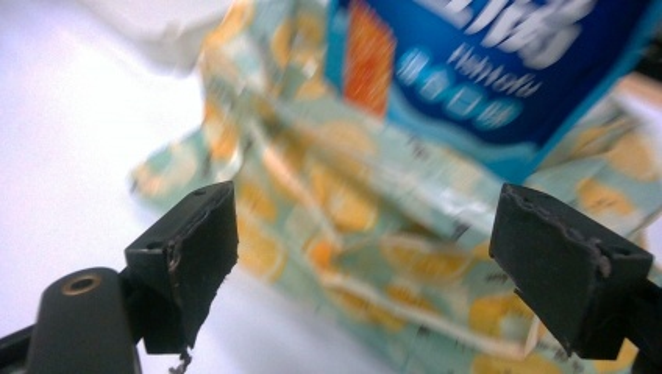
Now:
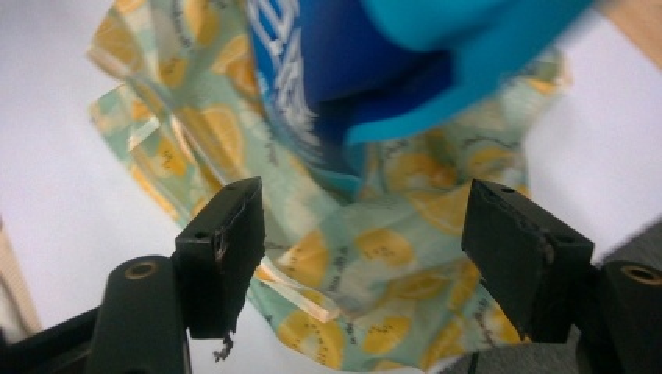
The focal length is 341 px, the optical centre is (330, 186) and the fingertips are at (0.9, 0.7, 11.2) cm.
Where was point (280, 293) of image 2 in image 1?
[448, 337]
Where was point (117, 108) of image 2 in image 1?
[177, 160]
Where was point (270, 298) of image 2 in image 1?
[438, 350]
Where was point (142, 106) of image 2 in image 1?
[222, 143]
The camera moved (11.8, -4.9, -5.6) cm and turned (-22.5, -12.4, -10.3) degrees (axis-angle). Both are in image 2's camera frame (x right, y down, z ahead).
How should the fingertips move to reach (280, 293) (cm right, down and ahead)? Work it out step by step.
Match in image 1: (448, 337)
Lens distortion: small
Corrected for the turn = (448, 337) rotated by (22.5, 12.4, 10.3) degrees = (503, 226)
Disparity in x = 503 - 280 = 223 px
Pixels from centre = 503 - 330 = 173 px
Depth = (focal length * move right - pixels from centre * move ahead) / disparity = (341 * 11.8 - 173 * (-5.6)) / 223 = (4023.8 - (-968.8)) / 223 = 4992.6 / 223 = 22.4 cm
Right of the camera = (x - centre x) * depth / focal length = (280 - 330) * 22.4 / 341 = -3.3 cm
Down from the camera = (y - centre y) * depth / focal length = (293 - 186) * 22.4 / 341 = 7.0 cm
Offset = (right, down, depth) - fingertips = (-3.3, 7.0, 22.4) - (0.9, 0.7, 11.2) = (-4.2, 6.3, 11.2) cm
Between the fingers? no
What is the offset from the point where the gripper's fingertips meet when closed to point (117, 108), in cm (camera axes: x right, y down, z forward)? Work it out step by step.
Match in image 1: (177, 160)
Lens distortion: small
Corrected for the turn = (177, 160) rotated by (22.5, 12.4, 10.3) degrees = (266, -2)
Disparity in x = 266 - 117 = 149 px
Pixels from centre = 266 - 330 = -64 px
Depth = (focal length * move right - pixels from centre * move ahead) / disparity = (341 * 11.8 - (-64) * (-5.6)) / 149 = (4023.8 - 358.4) / 149 = 3665.4 / 149 = 24.6 cm
Right of the camera ≈ -15.5 cm
Down from the camera ≈ -5.7 cm
Offset = (right, down, depth) - fingertips = (-15.5, -5.7, 24.6) - (0.9, 0.7, 11.2) = (-16.4, -6.4, 13.4) cm
Between the fingers? no
